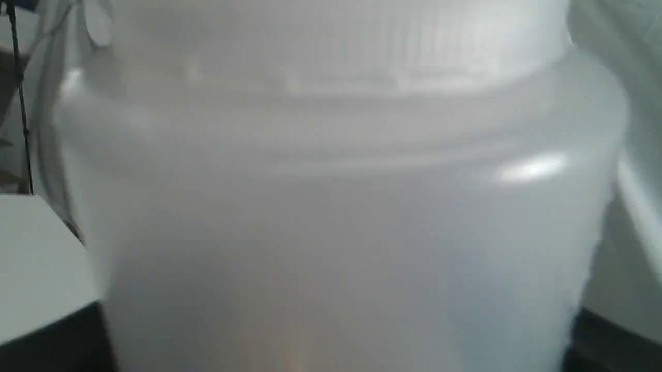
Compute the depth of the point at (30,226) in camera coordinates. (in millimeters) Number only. 825
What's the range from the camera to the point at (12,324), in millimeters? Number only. 581
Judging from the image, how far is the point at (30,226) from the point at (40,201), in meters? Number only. 0.127
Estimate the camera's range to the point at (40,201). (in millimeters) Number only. 935
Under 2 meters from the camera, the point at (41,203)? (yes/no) Yes.
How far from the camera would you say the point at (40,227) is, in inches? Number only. 32.9
